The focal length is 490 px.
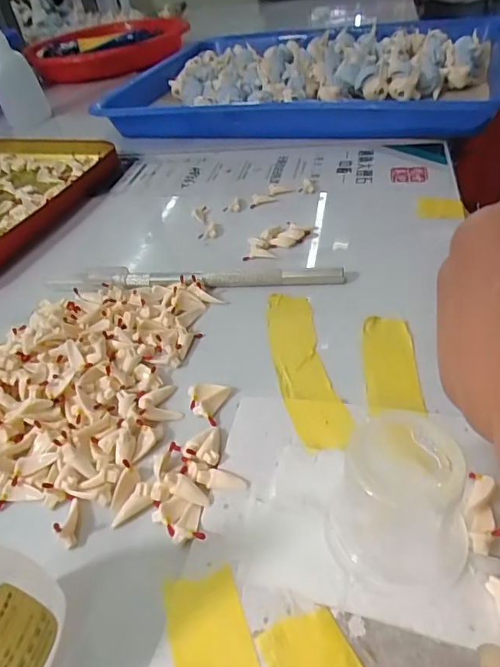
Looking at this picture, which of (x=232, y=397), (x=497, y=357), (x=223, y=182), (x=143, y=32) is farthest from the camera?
(x=143, y=32)

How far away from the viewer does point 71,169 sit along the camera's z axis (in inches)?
15.29

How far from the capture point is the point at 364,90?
1.279 ft

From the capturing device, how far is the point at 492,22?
46.3 centimetres

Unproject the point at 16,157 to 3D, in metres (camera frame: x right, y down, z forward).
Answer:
(-0.195, -0.148, 0.413)

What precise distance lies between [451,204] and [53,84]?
0.557 meters

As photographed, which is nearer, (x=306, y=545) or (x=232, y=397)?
(x=306, y=545)

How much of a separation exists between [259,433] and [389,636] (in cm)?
7.3

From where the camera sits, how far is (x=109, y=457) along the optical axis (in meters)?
0.173

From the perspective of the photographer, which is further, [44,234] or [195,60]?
[195,60]

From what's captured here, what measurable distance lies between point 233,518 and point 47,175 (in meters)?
0.328

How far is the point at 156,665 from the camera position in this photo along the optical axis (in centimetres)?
12.4

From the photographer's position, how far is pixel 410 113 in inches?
12.54

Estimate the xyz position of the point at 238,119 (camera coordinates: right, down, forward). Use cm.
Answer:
(-0.9, -16.2, 37.0)

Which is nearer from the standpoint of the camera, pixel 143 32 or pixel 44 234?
pixel 44 234

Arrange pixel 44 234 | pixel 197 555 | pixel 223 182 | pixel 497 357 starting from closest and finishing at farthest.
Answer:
pixel 497 357 → pixel 197 555 → pixel 44 234 → pixel 223 182

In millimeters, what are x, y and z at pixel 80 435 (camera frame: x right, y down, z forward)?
(-61, 37, 179)

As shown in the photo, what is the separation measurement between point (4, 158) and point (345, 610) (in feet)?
1.413

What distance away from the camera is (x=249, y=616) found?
12.8 centimetres

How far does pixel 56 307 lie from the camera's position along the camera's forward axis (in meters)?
0.243

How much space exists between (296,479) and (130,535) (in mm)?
55

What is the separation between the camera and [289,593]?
0.131 metres

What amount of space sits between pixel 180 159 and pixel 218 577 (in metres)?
0.323
